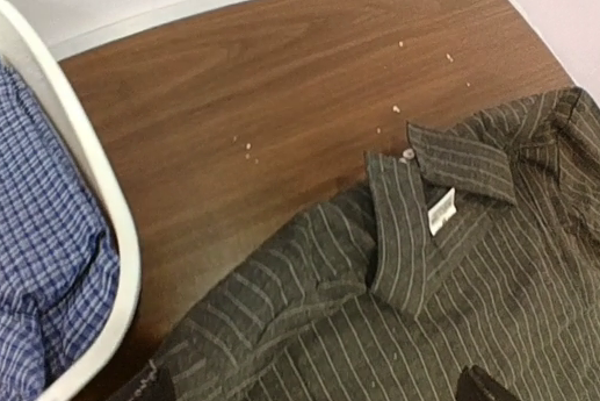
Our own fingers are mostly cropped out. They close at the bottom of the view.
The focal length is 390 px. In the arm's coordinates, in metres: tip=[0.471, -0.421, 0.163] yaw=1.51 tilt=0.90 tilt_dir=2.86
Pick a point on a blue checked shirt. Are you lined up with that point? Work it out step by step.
Blue checked shirt: at (23, 257)
Where the gripper would land if it went straight down: (260, 375)
Error right in the picture: about -0.131 m
Error up in the picture: about 0.045 m
Picture right, in the arm's axes = (cos(yaw), sin(yaw)) = (cos(1.51), sin(1.51)) = (0.061, 0.998)
Picture up, in the arm's axes = (-sin(yaw), cos(yaw)) = (-0.998, 0.061)
Move = error right * picture right + error up * picture up = -0.131 * (0.061, 0.998) + 0.045 * (-0.998, 0.061) = (-0.053, -0.128) m
Target = tip + move = (0.471, -0.421) + (-0.053, -0.128) = (0.418, -0.549) m
Distance to move = sqrt((-0.053)^2 + (-0.128)^2) = 0.139 m
Lined up (within 0.02 m)? 0.139 >= 0.02, so no
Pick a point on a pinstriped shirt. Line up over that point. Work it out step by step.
Pinstriped shirt: at (332, 344)
Where the gripper would land if it went straight down: (260, 375)
Error right in the picture: about 0.052 m
Error up in the picture: about 0.020 m
Picture right, in the arm's axes = (cos(yaw), sin(yaw)) = (cos(1.51), sin(1.51)) = (0.061, 0.998)
Picture up, in the arm's axes = (-sin(yaw), cos(yaw)) = (-0.998, 0.061)
Move = error right * picture right + error up * picture up = 0.052 * (0.061, 0.998) + 0.020 * (-0.998, 0.061) = (-0.017, 0.053) m
Target = tip + move = (0.471, -0.421) + (-0.017, 0.053) = (0.454, -0.368) m
Distance to move = sqrt((-0.017)^2 + 0.053^2) = 0.056 m
Already lined up (within 0.02 m)? 0.056 >= 0.02, so no
